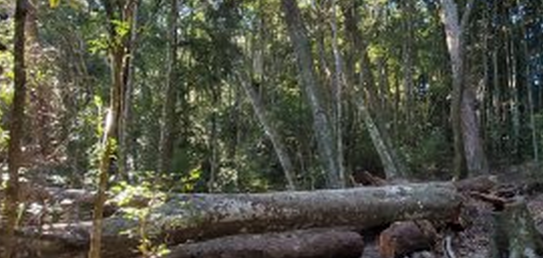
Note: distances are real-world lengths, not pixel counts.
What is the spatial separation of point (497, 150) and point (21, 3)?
26.0 meters

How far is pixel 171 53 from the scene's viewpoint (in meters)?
15.1

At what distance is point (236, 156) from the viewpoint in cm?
2207

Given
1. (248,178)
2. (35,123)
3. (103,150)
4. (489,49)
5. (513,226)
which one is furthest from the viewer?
(489,49)

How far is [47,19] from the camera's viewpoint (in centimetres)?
1513

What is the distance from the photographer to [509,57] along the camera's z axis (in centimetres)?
2598

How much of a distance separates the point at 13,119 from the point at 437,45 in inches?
978

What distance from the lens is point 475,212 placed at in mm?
9004

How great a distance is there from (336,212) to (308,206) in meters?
0.49

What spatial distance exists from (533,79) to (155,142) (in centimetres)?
1950

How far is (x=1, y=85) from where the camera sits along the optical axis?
5.39m

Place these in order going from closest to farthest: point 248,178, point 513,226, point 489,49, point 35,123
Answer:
point 513,226 → point 35,123 → point 248,178 → point 489,49

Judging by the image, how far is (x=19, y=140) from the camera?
9.22ft

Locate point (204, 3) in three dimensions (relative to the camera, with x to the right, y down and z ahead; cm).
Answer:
(-195, -382, 1735)

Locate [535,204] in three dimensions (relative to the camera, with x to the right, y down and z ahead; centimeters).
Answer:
(575, 165, 1161)

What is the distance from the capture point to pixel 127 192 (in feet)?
8.74

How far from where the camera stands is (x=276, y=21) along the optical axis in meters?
24.4

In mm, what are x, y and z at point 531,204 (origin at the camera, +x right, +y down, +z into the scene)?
(5736, 1672, 11759)

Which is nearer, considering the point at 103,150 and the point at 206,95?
the point at 103,150

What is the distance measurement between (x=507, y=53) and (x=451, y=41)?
14.1 m

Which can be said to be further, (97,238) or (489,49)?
(489,49)

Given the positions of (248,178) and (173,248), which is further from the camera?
(248,178)

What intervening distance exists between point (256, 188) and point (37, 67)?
14.5 m
